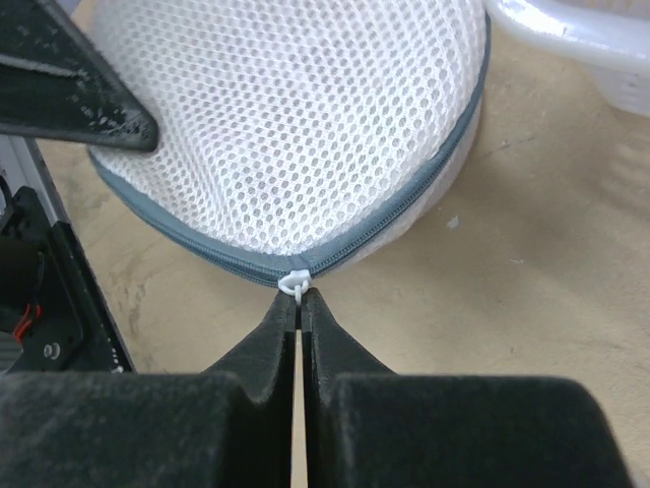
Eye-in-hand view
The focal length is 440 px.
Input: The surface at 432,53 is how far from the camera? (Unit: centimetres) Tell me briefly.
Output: The camera is separated from the surface at 432,53 by 14.3 centimetres.
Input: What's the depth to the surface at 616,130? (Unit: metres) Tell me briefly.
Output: The camera is separated from the surface at 616,130 by 0.210 metres.
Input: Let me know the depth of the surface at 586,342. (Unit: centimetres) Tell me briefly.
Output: The surface at 586,342 appears at a camera distance of 19.6 centimetres.
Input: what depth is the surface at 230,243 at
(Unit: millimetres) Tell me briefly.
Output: Seen from the camera, the surface at 230,243 lies at a depth of 142 millimetres.
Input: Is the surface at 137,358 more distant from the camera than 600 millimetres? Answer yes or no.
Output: No
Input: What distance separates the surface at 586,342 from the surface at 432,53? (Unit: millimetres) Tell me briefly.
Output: Straight-line distance, the surface at 586,342 to the surface at 432,53: 142 millimetres.
